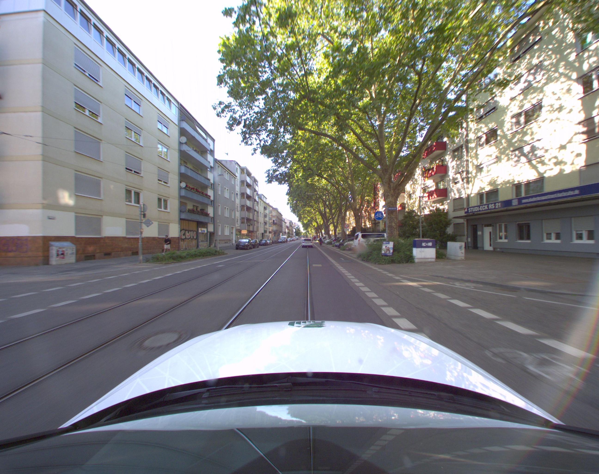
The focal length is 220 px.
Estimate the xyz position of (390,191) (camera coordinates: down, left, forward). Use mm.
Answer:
(-3110, -6279, 16165)

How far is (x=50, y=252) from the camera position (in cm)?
1310

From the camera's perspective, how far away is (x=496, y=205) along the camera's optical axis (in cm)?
1819

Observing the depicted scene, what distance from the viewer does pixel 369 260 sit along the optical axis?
1456cm

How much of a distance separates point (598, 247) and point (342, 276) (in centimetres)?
1609

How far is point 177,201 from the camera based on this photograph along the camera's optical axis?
2612 centimetres

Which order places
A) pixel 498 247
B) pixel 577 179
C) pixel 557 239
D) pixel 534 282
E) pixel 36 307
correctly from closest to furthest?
pixel 36 307 < pixel 534 282 < pixel 577 179 < pixel 557 239 < pixel 498 247

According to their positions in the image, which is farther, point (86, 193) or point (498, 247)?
point (498, 247)

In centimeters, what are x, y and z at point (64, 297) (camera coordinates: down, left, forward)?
(165, 652, 609)

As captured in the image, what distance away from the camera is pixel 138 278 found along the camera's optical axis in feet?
29.6

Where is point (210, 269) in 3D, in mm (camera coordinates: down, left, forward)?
(1683, 4729, 11420)

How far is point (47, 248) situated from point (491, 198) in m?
33.8

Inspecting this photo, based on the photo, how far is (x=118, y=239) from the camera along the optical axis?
58.8 ft

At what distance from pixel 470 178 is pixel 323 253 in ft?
56.4

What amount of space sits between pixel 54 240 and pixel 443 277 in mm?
20894

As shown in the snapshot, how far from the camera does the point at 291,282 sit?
7625 millimetres

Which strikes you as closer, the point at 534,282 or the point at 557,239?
the point at 534,282

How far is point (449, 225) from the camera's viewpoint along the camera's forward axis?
26.9 m

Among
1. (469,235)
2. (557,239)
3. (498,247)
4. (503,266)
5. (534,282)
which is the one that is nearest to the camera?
(534,282)

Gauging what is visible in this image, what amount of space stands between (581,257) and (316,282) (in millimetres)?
16725

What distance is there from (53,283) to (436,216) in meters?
28.7

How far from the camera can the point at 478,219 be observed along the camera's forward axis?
2189 cm
